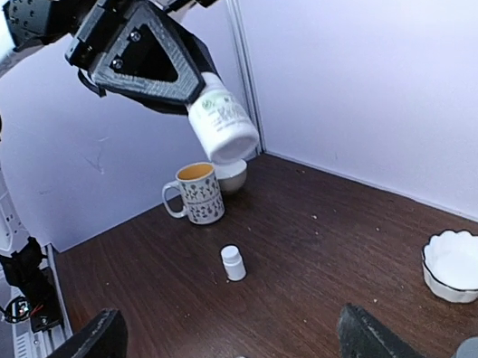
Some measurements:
Are my fingertips within 60cm of the white cap at pixel x=232, y=258? Answer yes or no. Answer: yes
